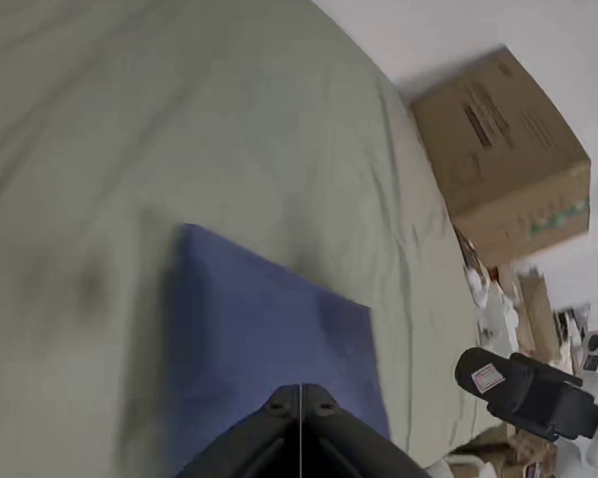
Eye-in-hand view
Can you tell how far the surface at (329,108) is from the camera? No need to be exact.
About 51cm from the camera.
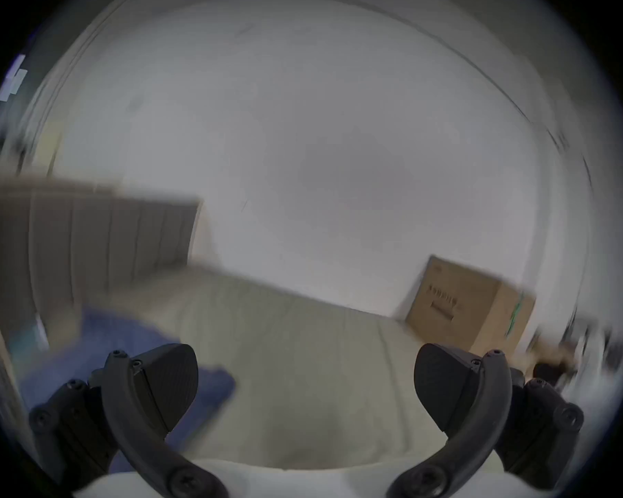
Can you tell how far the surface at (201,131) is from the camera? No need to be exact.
About 99cm from the camera.
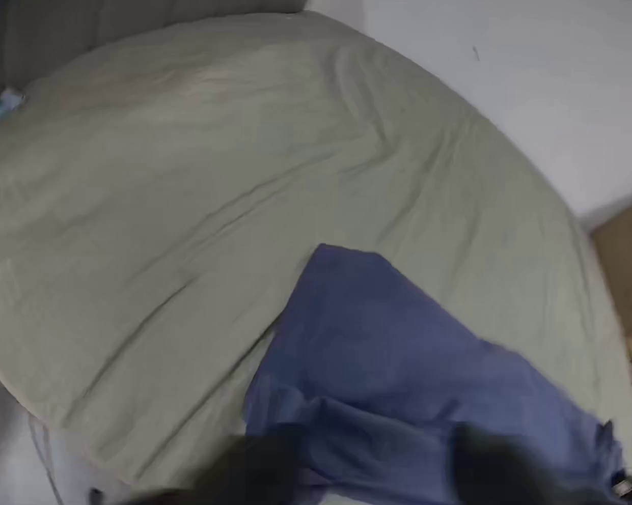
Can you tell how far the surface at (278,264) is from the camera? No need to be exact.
About 20cm from the camera.
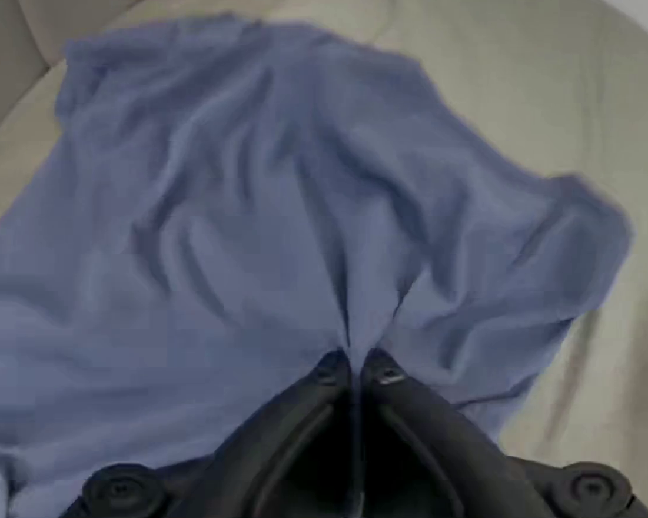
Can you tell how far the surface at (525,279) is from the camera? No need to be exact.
About 19cm from the camera.
